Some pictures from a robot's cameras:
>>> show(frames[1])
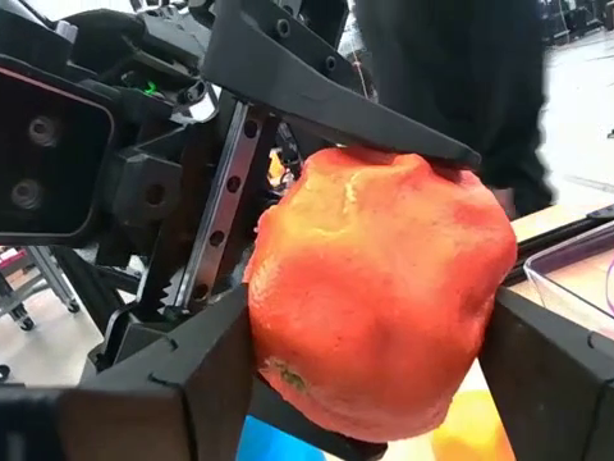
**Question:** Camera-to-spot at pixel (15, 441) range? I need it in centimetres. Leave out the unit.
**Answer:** 3.8

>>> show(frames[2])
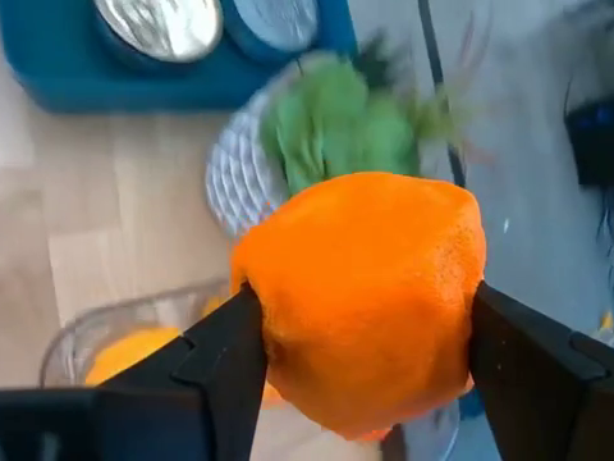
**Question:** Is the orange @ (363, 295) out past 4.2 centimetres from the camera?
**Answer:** Yes.

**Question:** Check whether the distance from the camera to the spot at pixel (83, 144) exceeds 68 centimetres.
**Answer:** No.

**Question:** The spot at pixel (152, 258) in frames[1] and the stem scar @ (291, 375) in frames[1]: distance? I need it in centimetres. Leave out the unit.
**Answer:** 7.2

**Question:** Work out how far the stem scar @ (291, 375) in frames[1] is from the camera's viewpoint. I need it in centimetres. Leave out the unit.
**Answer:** 8.9

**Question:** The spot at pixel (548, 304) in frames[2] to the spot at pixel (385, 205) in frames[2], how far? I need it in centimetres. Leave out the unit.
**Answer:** 255.3

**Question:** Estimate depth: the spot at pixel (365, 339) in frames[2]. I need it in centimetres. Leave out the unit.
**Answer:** 9.0

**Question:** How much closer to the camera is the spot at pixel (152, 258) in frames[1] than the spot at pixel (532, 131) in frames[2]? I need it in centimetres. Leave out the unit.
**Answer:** 225.7

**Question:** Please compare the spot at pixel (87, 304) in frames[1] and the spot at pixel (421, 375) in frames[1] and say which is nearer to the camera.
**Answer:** spot at pixel (421, 375) in frames[1]

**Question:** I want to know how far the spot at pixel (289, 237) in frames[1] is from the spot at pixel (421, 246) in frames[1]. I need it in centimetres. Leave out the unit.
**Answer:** 2.7

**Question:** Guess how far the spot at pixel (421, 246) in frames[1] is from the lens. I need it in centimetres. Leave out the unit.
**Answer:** 8.4

